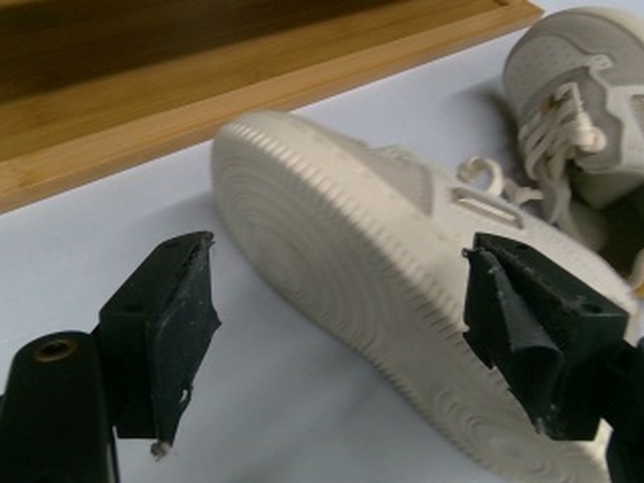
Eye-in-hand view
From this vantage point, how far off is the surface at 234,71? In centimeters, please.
The surface at 234,71 sits about 25.6 centimeters away.
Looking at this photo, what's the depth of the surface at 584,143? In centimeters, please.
Roughly 18.8 centimeters from the viewpoint.
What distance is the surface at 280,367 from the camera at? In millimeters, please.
Somewhere near 166 millimeters.
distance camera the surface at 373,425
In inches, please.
It's about 6.3 inches away.
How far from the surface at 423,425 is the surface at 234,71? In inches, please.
8.4 inches or so.
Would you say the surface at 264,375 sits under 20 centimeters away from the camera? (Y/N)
Y.
